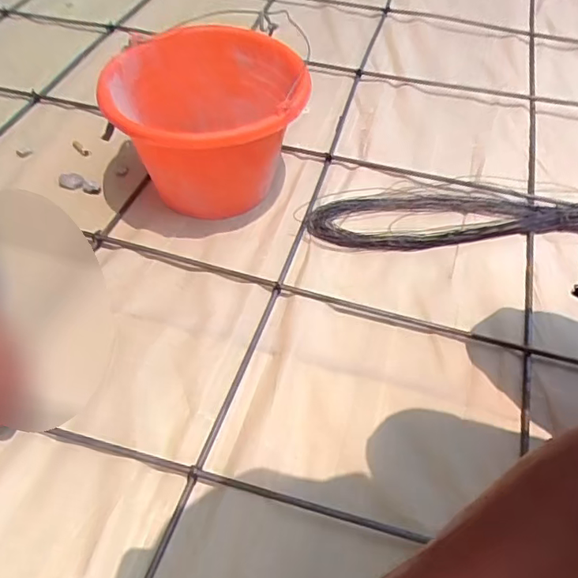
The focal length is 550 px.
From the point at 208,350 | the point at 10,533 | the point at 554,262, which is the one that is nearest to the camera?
the point at 10,533

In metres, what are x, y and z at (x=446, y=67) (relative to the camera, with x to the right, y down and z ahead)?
(0.272, -0.382, 0.951)

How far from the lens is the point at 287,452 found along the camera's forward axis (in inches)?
20.42

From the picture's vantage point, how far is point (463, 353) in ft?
2.004

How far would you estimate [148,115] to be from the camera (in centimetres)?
71.0

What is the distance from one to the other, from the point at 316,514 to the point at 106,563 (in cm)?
18.0

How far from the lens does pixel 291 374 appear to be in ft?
1.880

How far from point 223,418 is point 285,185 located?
36.5cm

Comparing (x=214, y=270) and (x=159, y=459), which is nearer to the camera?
(x=159, y=459)

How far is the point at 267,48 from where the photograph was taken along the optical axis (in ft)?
2.162

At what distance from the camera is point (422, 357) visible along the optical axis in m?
0.606

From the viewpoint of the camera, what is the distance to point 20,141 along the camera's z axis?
729mm

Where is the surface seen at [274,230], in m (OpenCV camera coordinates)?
(-0.019, -0.076, 0.709)

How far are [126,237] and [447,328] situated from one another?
0.389m

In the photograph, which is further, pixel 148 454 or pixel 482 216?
pixel 482 216

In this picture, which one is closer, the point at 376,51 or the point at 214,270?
the point at 214,270

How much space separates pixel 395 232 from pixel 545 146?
36.5cm

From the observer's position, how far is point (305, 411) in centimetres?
54.8

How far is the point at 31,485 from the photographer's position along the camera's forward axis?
491 mm

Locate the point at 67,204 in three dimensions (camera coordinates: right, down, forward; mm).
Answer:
(-275, -104, 684)

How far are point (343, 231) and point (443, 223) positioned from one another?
0.139 m

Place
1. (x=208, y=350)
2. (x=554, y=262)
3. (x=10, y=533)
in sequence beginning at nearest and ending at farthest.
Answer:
1. (x=10, y=533)
2. (x=208, y=350)
3. (x=554, y=262)

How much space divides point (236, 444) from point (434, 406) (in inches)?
8.04
